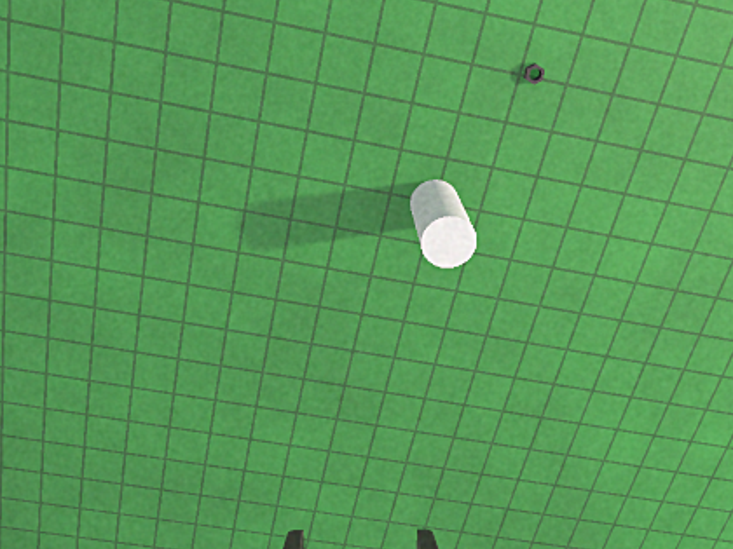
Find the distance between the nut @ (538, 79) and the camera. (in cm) 36.7 cm.
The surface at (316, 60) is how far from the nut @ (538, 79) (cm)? 12.1 cm.
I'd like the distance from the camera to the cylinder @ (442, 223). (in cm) 34.3 cm.
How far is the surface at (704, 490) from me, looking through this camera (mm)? 504 mm.
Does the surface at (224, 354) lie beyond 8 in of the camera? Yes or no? Yes.
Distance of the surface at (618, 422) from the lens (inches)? 18.7 in.
